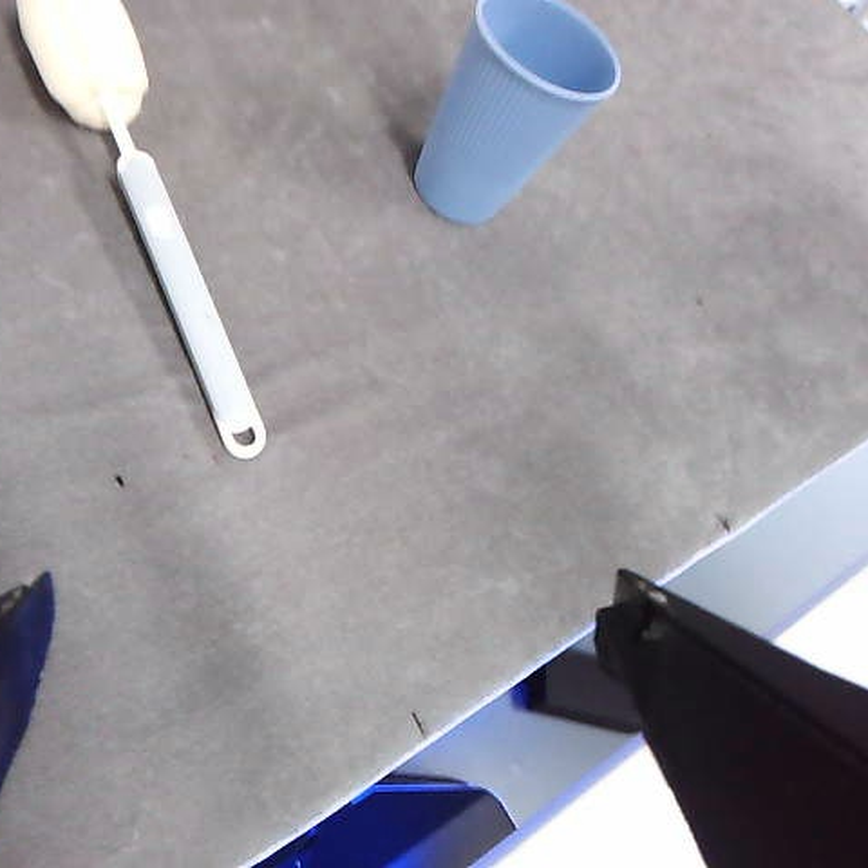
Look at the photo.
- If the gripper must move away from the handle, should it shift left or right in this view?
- right
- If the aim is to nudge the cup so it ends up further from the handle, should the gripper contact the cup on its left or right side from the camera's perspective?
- left
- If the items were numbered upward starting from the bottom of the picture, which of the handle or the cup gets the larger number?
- the cup
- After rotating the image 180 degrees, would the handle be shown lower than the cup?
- no
